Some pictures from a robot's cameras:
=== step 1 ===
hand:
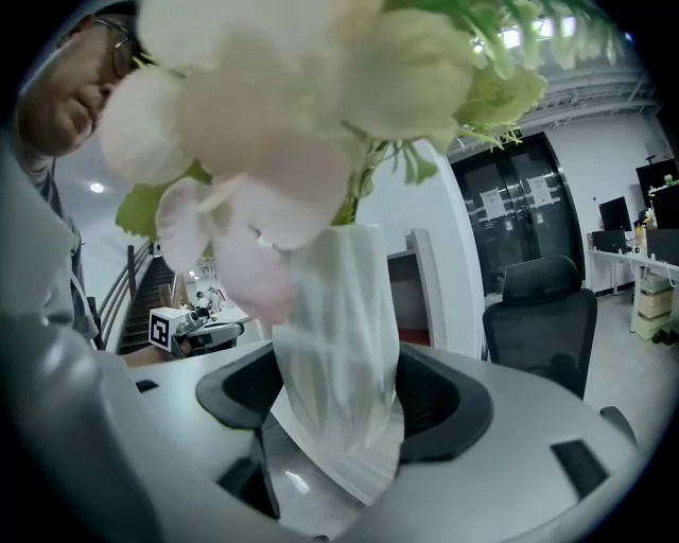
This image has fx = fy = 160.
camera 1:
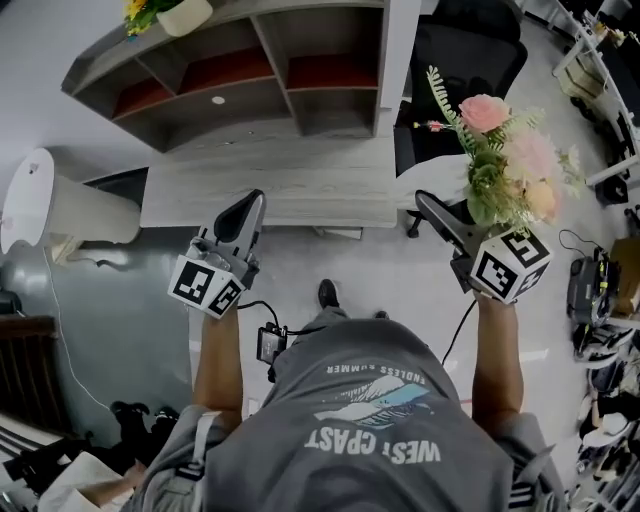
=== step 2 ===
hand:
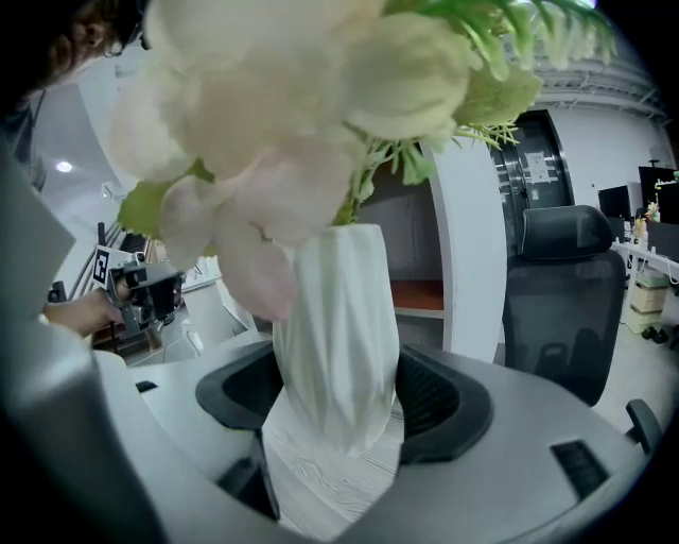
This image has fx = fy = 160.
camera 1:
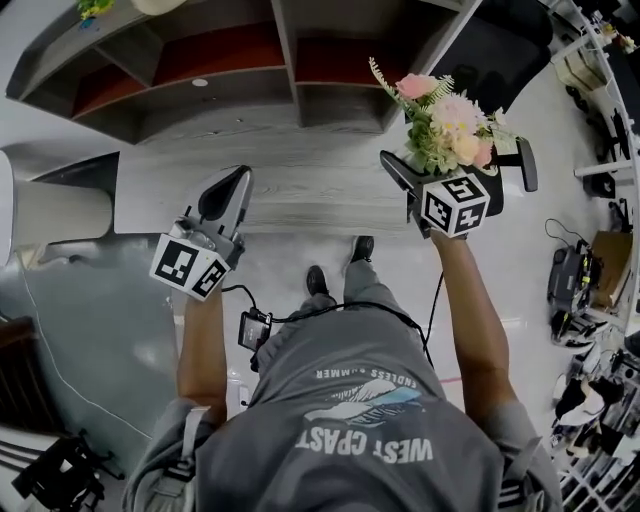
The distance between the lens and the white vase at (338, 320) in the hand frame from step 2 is 2.5 inches.
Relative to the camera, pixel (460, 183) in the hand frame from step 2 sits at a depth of 8.7 inches.
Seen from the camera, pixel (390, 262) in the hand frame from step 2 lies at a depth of 13.6 inches.
